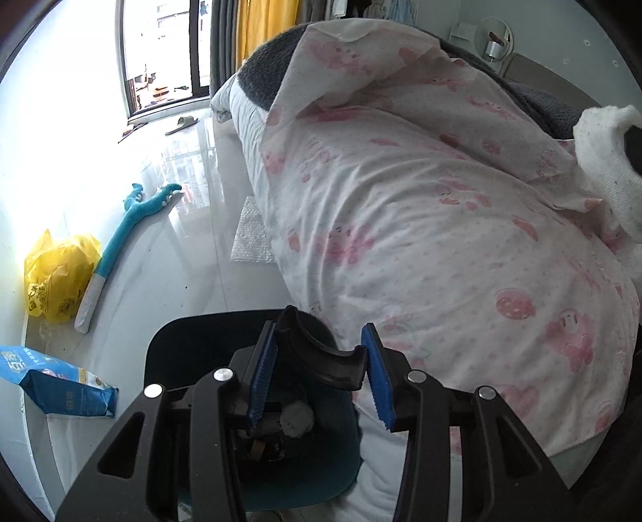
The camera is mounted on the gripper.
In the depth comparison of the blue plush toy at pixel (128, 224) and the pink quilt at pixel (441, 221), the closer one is the pink quilt.
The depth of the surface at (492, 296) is 12.0 centimeters.
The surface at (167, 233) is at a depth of 69.1 centimeters.
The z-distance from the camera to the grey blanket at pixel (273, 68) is 23.0 centimeters.
